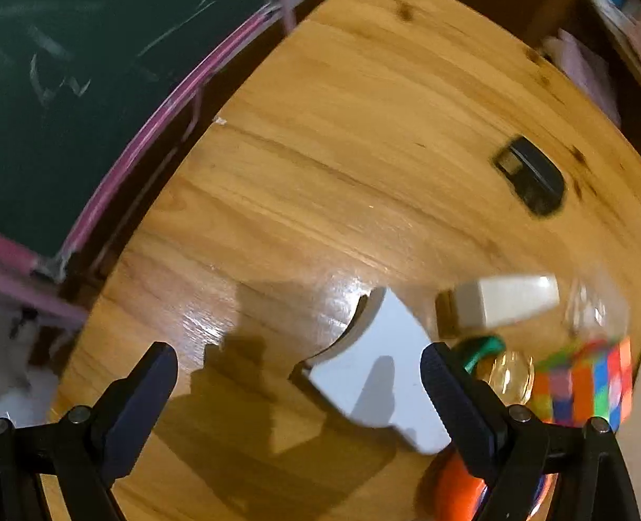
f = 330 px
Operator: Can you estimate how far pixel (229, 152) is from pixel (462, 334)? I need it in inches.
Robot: Just about 6.8 inches.
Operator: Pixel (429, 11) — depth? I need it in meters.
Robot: The camera is 0.256 meters from pixel (429, 11).
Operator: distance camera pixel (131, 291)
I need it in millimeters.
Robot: About 151 millimeters from the camera.
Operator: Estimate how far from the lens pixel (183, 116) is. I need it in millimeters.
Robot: I'd estimate 362 millimeters.
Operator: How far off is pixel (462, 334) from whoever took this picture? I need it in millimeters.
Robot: 170 millimeters or so.
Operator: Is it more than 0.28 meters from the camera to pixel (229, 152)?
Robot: No
